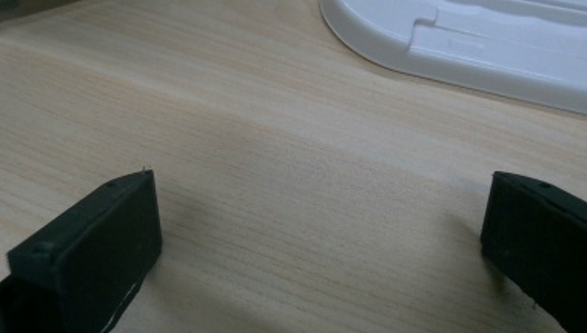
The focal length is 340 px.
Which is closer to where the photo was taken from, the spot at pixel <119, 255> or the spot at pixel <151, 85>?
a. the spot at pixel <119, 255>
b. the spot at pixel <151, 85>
a
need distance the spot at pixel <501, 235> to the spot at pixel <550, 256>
0.013 metres
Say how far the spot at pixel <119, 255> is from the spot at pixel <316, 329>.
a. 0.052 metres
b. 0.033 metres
a
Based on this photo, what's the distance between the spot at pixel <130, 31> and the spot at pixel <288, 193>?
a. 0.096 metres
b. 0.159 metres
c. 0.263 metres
a
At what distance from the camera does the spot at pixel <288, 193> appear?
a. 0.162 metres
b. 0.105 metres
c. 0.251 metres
b
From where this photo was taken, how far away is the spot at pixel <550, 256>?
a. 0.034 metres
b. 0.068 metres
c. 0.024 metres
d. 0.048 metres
b
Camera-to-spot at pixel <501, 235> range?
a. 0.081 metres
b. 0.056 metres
a
